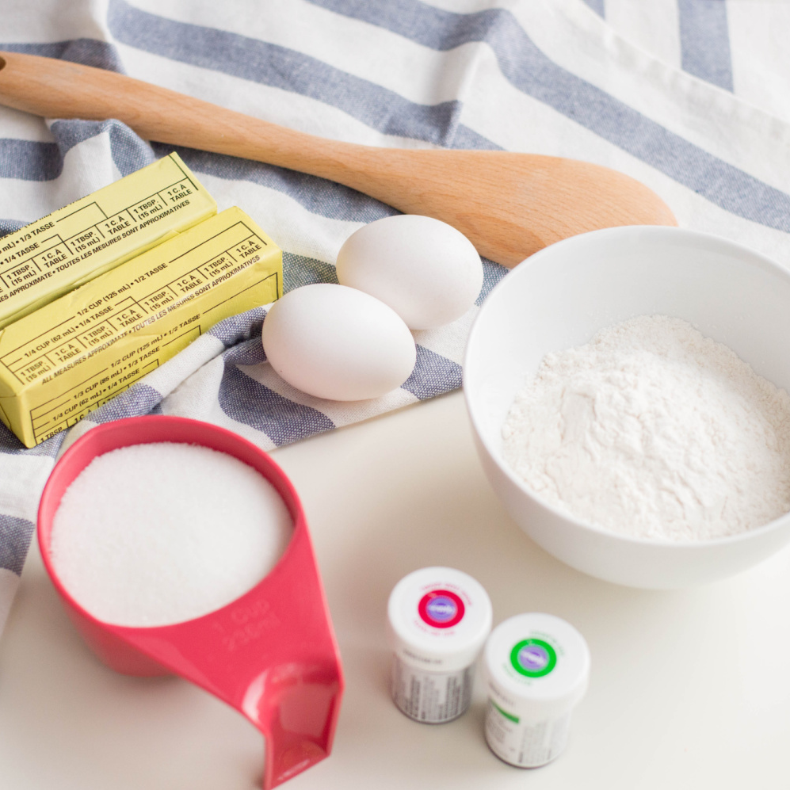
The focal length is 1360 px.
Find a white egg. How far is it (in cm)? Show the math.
Location: (337, 342)
Opposite edges: (265, 323), (414, 363)
Span in pixels = √((414 - 265)² + (363 - 323)²) = 154 px
True span ≈ 5.7 cm
Depth = focal length · true span / span in pixels = 1360 · 5.7 / 154 = 50.3 cm
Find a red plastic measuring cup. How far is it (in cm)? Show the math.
Location: (238, 635)
Opposite edges: (91, 429), (326, 753)
Span in pixels = √((326 - 91)² + (753 - 429)²) = 400 px
True span ≈ 12.4 cm
Depth = focal length · true span / span in pixels = 1360 · 12.4 / 400 = 42.2 cm
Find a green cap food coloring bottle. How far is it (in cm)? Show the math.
Location: (533, 687)
Opposite edges: (521, 766), (543, 614)
Span in pixels = √((543 - 521)² + (766 - 614)²) = 154 px
True span ≈ 4.7 cm
Depth = focal length · true span / span in pixels = 1360 · 4.7 / 154 = 41.5 cm
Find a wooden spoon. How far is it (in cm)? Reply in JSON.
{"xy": [390, 175], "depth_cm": 58.7}
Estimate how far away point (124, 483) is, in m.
0.46
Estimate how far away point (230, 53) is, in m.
0.65
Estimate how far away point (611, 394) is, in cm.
46.9
